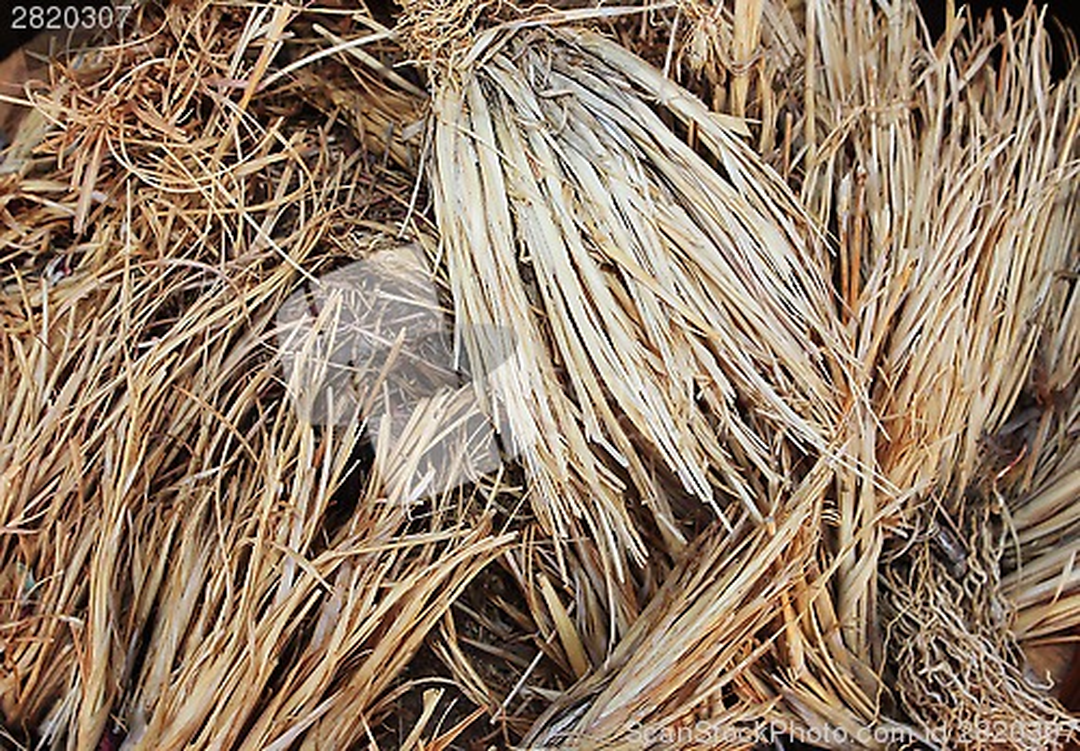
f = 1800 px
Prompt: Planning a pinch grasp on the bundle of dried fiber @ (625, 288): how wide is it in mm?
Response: 137

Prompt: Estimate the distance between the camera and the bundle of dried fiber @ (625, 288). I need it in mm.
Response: 693

